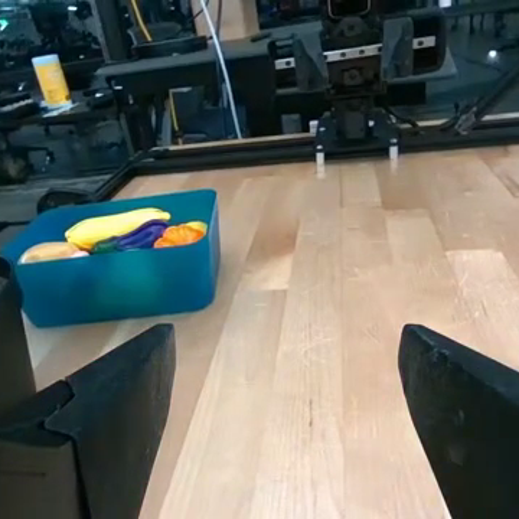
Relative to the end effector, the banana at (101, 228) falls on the left.
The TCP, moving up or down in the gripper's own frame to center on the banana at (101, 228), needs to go 6.3 cm down.
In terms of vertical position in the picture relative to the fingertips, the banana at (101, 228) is further up.
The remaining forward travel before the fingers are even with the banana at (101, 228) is 32.8 cm.
